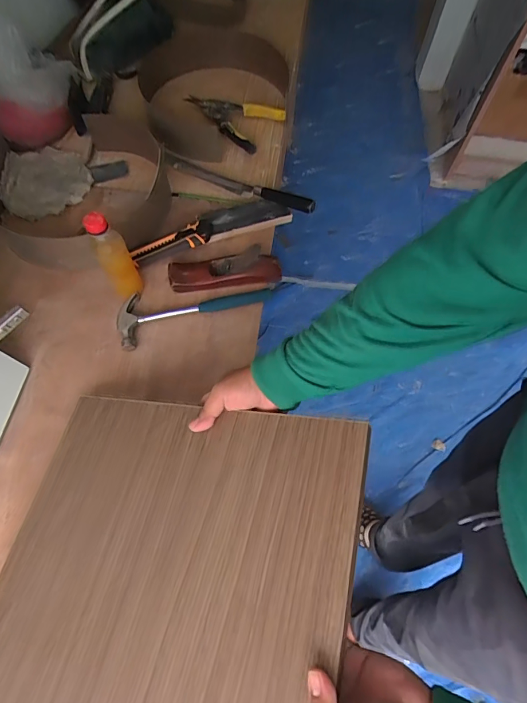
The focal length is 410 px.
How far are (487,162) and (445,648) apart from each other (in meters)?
1.638

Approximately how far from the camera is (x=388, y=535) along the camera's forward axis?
100.6 cm

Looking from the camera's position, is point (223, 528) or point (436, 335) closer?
point (436, 335)

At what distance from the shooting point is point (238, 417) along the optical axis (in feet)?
1.655

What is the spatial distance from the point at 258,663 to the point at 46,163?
949 millimetres

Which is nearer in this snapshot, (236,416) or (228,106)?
(236,416)

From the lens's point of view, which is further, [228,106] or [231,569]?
[228,106]

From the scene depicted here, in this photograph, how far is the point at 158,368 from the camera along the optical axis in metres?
0.678

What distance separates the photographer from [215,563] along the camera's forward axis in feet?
1.417

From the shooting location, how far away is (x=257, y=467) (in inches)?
18.12

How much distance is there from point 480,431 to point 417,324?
13.24 inches

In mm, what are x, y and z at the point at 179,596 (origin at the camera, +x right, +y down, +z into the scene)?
(-88, 257, 436)

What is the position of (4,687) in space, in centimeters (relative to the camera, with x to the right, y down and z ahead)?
(-28.5, 37.0, 45.7)

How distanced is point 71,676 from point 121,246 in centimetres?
54.2

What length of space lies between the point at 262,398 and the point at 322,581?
0.198 metres

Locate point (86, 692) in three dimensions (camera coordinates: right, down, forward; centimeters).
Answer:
(-18.1, 34.9, 42.5)

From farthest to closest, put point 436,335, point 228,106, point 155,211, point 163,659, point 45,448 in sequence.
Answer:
point 228,106 → point 155,211 → point 45,448 → point 163,659 → point 436,335

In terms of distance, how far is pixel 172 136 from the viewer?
0.878 metres

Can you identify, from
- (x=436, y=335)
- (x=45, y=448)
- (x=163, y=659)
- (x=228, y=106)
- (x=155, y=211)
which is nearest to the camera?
(x=436, y=335)

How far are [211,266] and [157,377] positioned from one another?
0.215m

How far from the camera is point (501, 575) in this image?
18.62 inches

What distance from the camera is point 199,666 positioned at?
1.297ft

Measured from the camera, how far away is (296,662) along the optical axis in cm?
36.7
